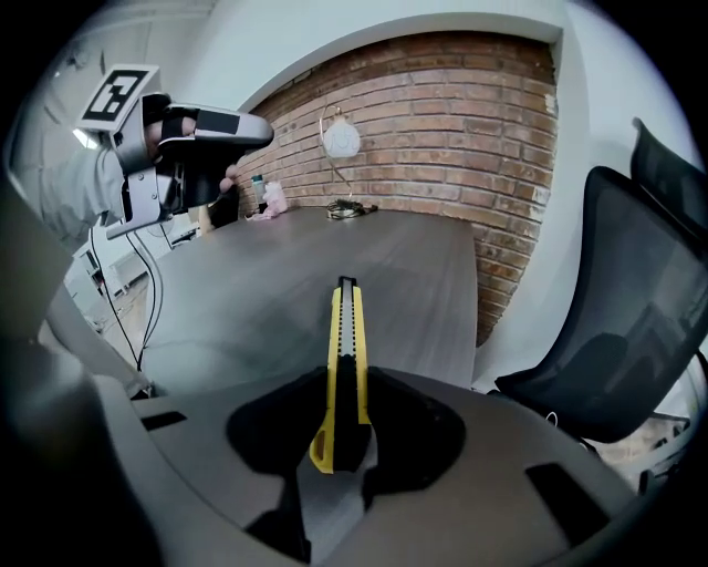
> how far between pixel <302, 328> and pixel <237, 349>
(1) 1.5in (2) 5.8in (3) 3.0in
3
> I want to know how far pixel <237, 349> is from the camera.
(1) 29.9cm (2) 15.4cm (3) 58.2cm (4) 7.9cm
2
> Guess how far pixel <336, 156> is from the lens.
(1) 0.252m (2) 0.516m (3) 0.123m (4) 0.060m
2
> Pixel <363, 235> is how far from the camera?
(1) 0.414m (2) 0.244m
1
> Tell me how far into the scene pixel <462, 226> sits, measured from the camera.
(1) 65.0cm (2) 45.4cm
2
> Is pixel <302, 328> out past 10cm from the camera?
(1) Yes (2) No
1
